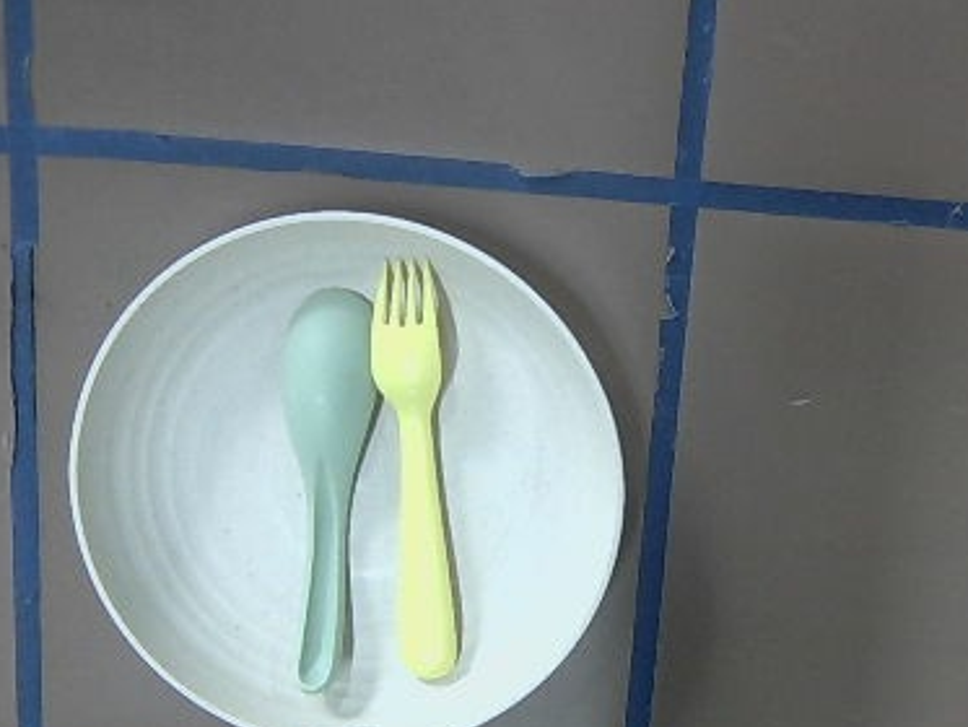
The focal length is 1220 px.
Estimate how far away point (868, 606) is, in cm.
47.0
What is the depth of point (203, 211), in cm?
43.6
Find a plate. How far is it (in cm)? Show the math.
Pixel: (193, 473)
Edges: (68, 465), (627, 495)
Apparent size = sqrt((627 - 68)^2 + (495 - 465)^2) = 560 px
True size: about 19.7 cm
Depth = focal length * true size / apparent size = 1220 * 19.7 / 560 = 42.9 cm
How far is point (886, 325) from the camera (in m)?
0.447
